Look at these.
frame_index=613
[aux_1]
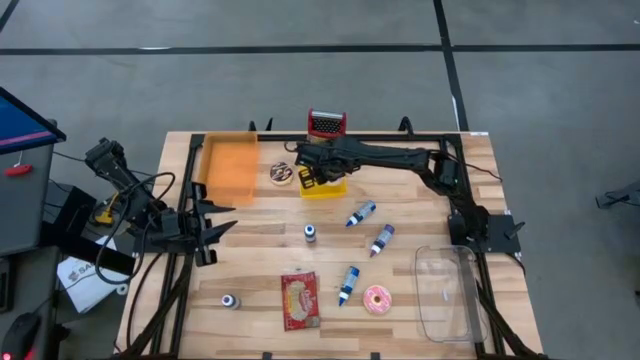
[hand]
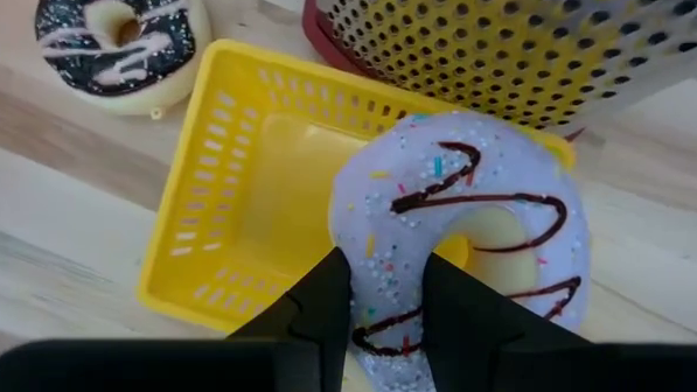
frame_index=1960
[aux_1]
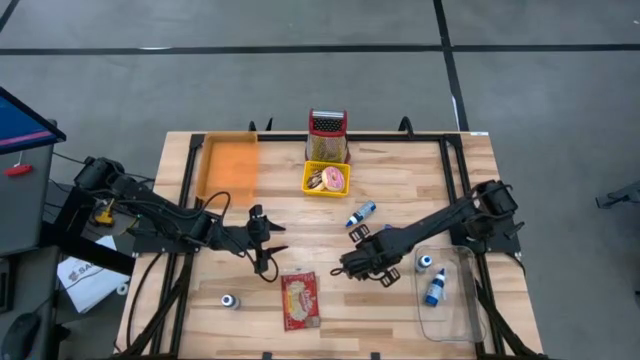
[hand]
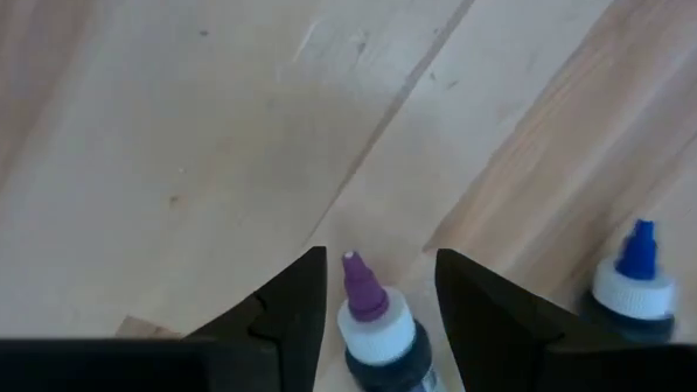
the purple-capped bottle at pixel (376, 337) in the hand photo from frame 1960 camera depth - 0.135 m
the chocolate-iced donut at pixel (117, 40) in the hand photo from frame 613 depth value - 0.192 m
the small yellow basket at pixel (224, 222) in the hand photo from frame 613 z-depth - 0.194 m
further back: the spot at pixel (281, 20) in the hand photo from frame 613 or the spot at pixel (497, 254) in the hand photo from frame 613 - The spot at pixel (281, 20) in the hand photo from frame 613
